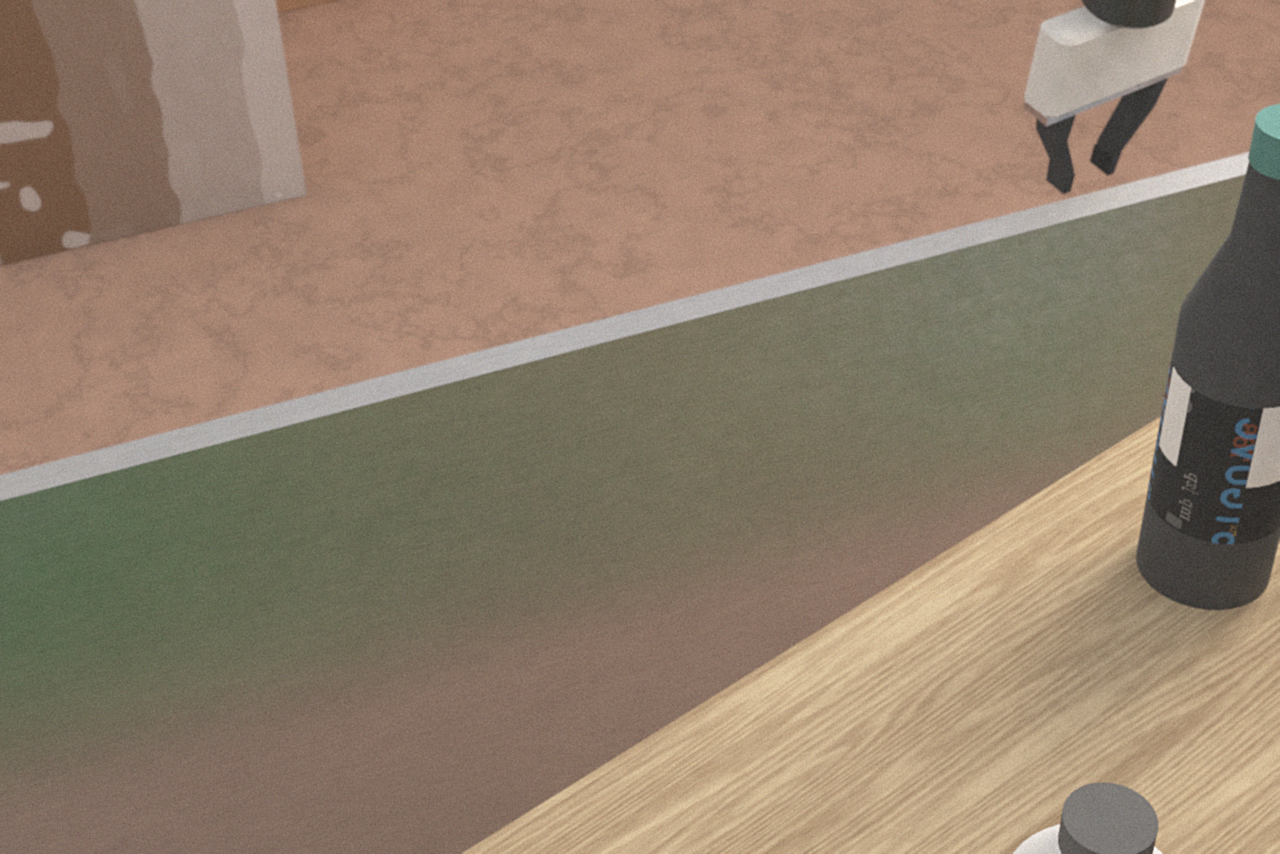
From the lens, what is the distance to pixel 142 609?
1013mm

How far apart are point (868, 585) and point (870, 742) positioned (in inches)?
16.79

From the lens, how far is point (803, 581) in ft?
3.942

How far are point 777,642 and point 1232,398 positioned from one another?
488mm

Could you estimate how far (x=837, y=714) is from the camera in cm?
81.8

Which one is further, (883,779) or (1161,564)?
(1161,564)

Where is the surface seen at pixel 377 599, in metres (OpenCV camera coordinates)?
(-0.146, 0.096, 1.073)

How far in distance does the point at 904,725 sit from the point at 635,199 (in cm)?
222.8

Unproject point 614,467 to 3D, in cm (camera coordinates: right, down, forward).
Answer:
(-1.4, 2.3, 108.4)

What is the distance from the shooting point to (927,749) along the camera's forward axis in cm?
80.1

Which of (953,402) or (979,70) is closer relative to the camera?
(953,402)

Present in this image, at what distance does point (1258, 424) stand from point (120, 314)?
7.332 feet

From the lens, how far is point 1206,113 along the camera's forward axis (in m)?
3.140

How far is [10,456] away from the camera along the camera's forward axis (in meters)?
2.535

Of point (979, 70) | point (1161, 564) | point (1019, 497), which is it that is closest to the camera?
point (1161, 564)

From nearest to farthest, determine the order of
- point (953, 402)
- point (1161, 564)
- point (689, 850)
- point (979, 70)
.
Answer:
point (689, 850), point (1161, 564), point (953, 402), point (979, 70)

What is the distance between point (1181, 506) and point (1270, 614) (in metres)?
0.071

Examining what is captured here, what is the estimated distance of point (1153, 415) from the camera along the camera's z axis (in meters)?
1.238

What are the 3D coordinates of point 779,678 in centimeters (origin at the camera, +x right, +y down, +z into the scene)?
(6.1, 10.9, 83.5)

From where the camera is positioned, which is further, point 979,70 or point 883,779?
point 979,70

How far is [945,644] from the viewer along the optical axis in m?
0.848

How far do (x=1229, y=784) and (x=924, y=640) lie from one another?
142mm

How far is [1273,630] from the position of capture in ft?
2.787
